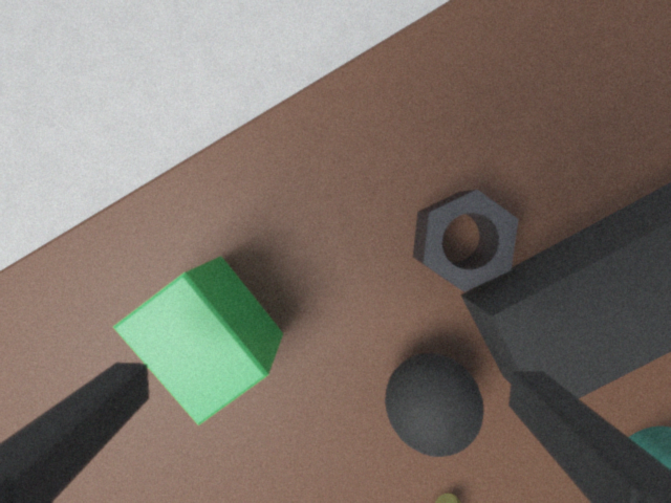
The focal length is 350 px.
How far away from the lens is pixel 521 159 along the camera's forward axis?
0.165 metres

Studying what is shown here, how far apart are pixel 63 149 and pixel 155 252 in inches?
46.58

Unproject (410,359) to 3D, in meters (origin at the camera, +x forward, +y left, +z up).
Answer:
(0.158, -0.034, -0.049)

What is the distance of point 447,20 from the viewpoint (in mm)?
157

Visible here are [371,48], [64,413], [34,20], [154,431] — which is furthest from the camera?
[34,20]

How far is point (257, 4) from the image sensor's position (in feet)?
3.287

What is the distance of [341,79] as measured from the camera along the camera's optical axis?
15.9 centimetres

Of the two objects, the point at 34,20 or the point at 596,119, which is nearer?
the point at 596,119

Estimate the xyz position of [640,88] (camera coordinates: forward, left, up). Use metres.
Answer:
(0.162, -0.142, 0.076)

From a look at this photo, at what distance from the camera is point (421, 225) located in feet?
0.516

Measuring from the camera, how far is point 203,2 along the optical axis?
0.999m

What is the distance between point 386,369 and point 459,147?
115 mm

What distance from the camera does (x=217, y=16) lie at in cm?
100.4

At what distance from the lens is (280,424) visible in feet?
0.593

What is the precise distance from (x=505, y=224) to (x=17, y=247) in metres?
1.415

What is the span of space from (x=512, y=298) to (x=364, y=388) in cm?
8.5

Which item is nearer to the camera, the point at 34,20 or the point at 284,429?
the point at 284,429
